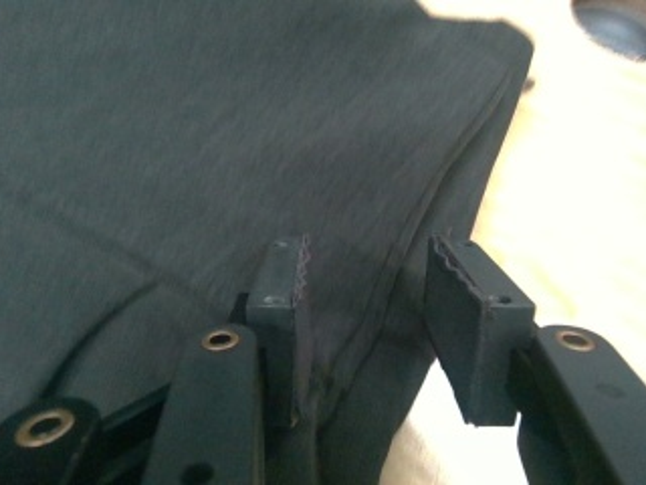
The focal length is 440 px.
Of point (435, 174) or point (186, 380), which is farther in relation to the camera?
point (435, 174)

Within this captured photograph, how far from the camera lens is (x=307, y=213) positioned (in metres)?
0.139

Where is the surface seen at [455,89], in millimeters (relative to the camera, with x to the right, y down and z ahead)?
(49, -57, 163)

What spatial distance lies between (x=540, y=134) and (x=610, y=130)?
0.027 metres

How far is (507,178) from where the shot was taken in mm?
149

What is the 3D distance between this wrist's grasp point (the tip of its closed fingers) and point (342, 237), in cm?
2.1

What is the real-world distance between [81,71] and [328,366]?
6.03 inches

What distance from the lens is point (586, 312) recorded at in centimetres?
13.2

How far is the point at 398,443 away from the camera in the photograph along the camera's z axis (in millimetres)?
110

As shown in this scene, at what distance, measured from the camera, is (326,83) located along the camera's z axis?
0.553ft

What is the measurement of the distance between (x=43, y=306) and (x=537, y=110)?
6.94 inches

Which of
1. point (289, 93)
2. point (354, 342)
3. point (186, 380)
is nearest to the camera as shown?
point (186, 380)

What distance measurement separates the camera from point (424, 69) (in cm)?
16.7

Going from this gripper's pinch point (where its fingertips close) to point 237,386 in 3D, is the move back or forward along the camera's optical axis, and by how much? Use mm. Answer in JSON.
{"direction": "back", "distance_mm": 52}

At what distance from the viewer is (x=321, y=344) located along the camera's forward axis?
0.112m

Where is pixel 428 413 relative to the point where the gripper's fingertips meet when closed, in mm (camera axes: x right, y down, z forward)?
(17, 39, 3)

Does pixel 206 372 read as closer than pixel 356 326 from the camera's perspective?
Yes

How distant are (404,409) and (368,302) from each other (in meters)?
0.028

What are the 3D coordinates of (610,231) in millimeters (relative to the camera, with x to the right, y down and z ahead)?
(95, -4, 142)

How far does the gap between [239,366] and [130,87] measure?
5.82 inches

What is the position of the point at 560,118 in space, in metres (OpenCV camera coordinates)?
(0.087, -0.046, 0.159)

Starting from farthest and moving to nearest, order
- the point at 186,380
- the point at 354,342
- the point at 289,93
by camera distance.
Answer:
1. the point at 289,93
2. the point at 354,342
3. the point at 186,380

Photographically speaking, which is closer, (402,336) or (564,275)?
(402,336)

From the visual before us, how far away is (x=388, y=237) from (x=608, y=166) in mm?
88

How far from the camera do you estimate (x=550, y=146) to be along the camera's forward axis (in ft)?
0.506

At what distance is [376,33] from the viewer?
17.2cm

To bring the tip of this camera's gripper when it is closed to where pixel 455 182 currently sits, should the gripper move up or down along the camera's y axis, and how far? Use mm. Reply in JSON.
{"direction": "up", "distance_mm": 26}
